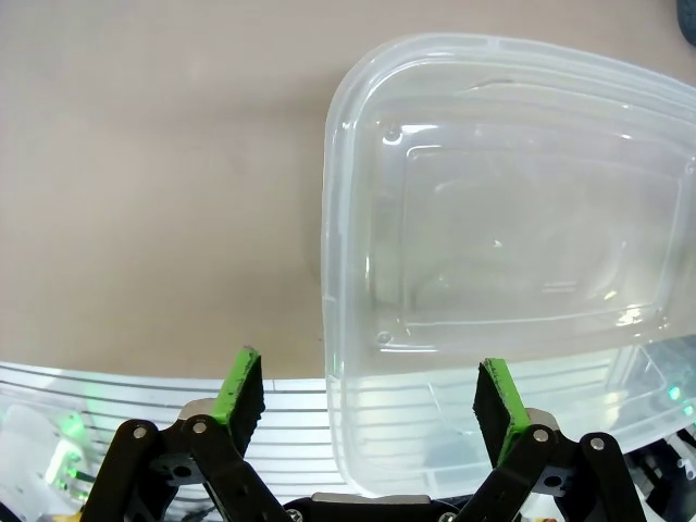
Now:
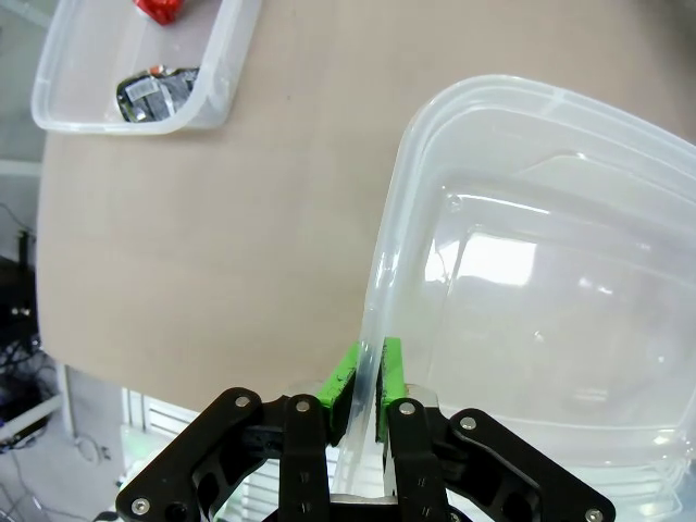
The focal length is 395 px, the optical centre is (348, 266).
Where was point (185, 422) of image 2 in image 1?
[17, 372]
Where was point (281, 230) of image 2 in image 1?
out of view
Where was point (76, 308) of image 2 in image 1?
out of view
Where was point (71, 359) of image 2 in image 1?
out of view
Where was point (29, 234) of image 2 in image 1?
out of view
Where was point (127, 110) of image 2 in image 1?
out of view
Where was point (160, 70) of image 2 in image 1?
out of view
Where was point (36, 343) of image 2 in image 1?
out of view
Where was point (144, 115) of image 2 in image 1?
out of view
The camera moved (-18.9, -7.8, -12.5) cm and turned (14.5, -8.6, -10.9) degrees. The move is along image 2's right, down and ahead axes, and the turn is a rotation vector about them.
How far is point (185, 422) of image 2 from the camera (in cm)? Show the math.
Same point in image 1: (17, 372)
Lens distortion: too large to triangulate
Depth ≈ 57.0 cm
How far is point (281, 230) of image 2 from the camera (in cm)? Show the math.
Same point in image 1: out of view, so can't triangulate
Depth ≈ 35.9 cm
